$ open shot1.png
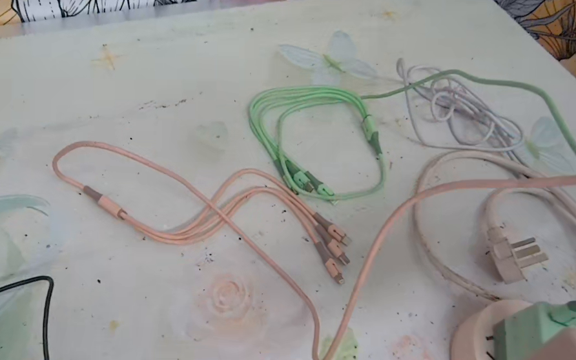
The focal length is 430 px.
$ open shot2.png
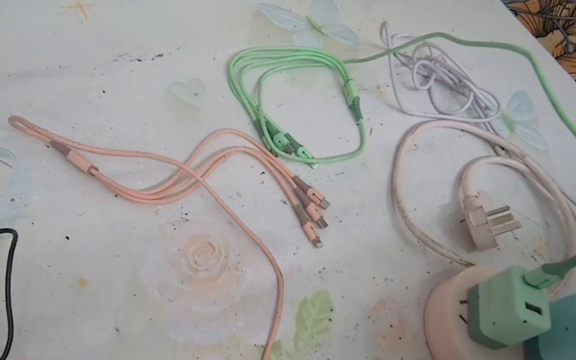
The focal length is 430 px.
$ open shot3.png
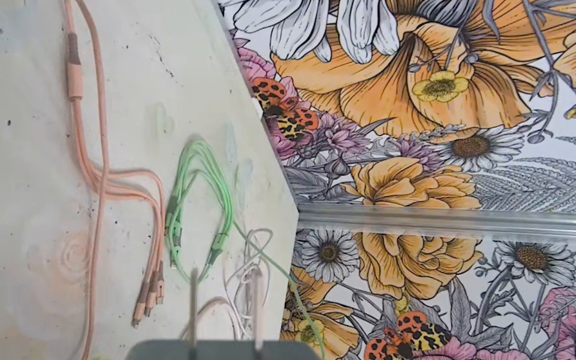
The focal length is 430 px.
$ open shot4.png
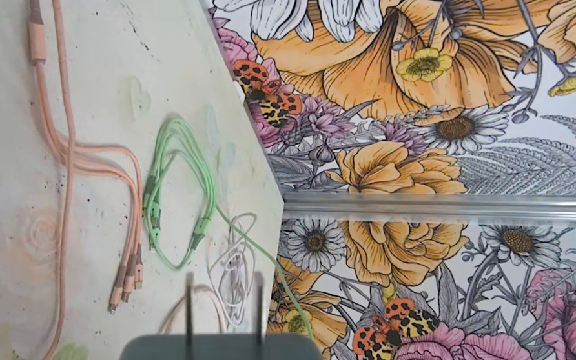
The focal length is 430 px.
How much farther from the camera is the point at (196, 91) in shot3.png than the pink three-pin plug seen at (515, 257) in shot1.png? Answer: 7.2 cm
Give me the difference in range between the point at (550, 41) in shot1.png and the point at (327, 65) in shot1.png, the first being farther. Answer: around 22.7 cm
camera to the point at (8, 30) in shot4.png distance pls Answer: around 24.8 cm
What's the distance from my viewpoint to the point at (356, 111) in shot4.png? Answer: around 71.8 cm
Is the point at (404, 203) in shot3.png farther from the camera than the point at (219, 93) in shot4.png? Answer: yes
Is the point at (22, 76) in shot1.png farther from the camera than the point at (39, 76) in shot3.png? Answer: yes
